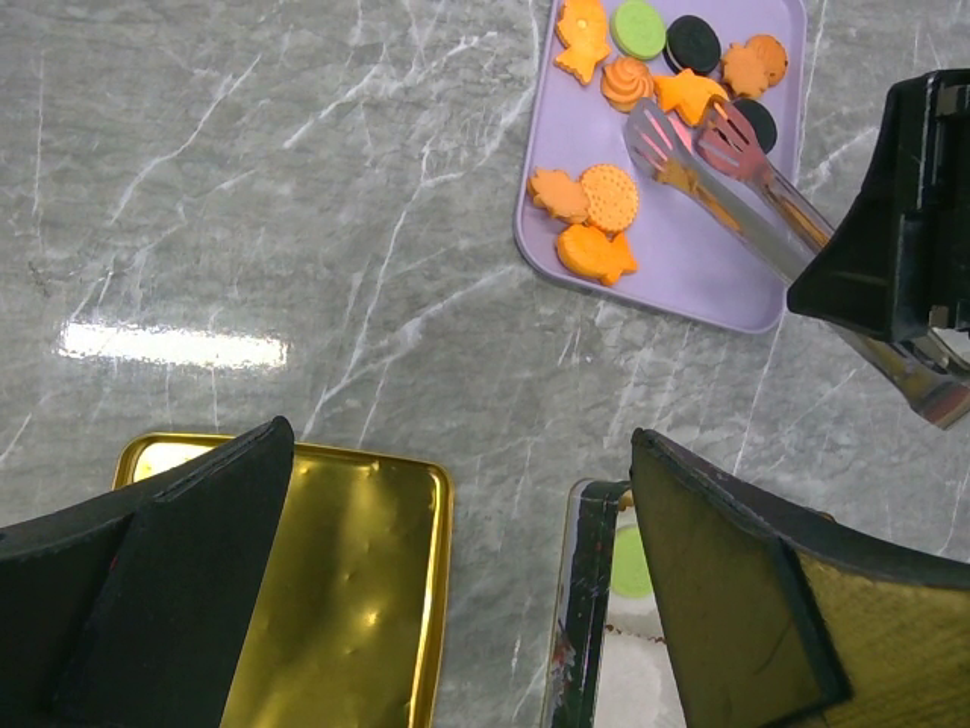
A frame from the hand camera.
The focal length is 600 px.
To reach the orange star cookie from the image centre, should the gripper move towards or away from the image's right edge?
towards

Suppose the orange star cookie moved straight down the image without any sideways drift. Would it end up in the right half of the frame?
yes

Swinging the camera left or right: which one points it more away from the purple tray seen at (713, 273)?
left

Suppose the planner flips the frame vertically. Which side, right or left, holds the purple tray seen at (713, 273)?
right

